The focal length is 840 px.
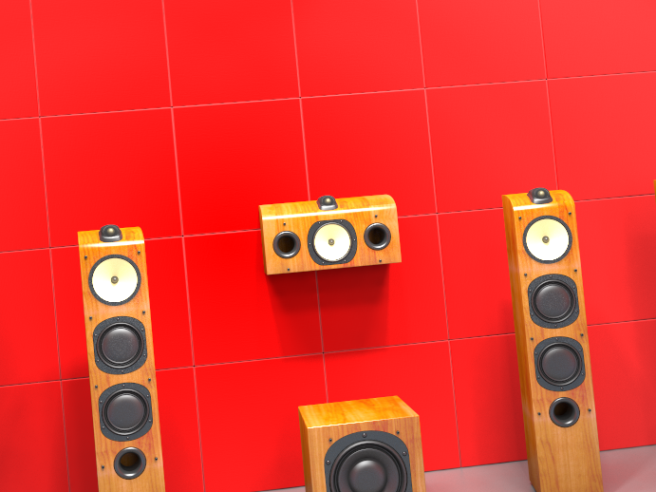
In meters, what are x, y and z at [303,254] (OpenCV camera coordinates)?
(-0.09, 0.03, 3.04)

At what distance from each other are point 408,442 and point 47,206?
1.59 m

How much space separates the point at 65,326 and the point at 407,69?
1652 mm

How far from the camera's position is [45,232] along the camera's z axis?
3.16m

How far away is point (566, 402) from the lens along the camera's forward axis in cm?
285

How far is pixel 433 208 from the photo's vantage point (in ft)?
10.9

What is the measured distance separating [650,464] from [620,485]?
10.9 inches

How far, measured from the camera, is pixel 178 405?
10.6 feet

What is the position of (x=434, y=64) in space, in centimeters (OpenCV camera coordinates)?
(42, -72, 333)

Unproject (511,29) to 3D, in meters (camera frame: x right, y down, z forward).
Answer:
(0.74, -0.87, 3.37)

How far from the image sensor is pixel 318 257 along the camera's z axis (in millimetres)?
3051

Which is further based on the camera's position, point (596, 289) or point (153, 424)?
point (596, 289)

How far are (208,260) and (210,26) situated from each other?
0.91 m

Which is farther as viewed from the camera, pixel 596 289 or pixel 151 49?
pixel 596 289

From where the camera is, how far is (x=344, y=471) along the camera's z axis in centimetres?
268

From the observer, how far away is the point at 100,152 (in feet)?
10.4

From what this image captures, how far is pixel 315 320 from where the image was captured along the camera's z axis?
328 cm

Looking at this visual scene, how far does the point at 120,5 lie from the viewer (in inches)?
126

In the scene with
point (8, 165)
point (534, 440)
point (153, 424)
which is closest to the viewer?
point (153, 424)

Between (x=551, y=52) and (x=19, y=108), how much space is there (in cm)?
210

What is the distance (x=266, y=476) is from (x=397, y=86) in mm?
1596

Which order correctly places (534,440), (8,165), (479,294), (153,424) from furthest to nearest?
(479,294) → (8,165) → (534,440) → (153,424)
